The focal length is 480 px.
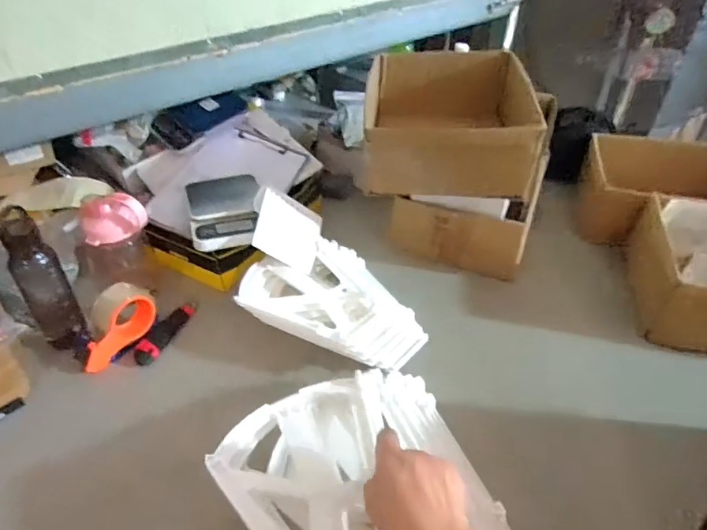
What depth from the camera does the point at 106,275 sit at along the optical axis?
840 millimetres

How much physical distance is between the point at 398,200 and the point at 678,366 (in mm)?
527

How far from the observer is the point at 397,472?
0.421 metres

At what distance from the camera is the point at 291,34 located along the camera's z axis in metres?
1.044

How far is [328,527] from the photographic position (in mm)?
454

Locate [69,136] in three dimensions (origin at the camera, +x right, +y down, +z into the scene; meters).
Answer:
(-0.579, -0.261, 0.914)

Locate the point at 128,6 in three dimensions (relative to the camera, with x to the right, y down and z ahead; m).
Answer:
(-0.419, -0.477, 0.848)

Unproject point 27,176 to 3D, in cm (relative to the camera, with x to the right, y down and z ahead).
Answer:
(-67.5, -18.3, 91.5)

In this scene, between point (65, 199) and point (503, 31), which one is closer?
point (65, 199)

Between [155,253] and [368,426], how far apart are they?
53.1cm

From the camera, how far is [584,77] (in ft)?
6.733

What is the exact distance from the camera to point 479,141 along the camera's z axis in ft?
2.493

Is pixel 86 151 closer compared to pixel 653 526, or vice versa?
pixel 653 526

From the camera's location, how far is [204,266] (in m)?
0.870

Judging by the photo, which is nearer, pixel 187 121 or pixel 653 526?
pixel 653 526

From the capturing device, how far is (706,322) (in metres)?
0.780

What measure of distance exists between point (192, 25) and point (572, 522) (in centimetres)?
103.2

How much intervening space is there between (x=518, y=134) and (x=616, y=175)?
0.571 m

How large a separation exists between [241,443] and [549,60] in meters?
2.080

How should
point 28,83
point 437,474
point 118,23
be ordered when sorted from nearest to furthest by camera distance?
point 437,474, point 28,83, point 118,23

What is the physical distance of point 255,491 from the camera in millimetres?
496

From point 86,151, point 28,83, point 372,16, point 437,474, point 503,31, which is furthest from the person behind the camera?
point 503,31

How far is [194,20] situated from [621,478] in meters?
1.028
